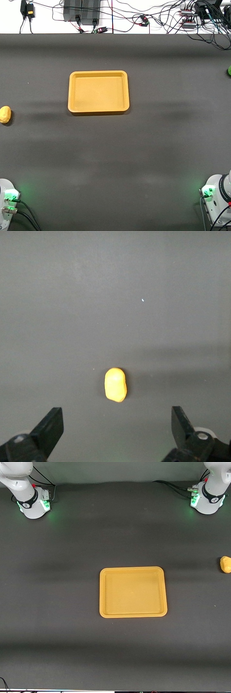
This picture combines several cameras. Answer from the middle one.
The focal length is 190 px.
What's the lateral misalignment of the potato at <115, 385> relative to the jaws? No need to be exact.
3 cm to the left, roughly.
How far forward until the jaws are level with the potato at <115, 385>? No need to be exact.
Close to 31 cm.
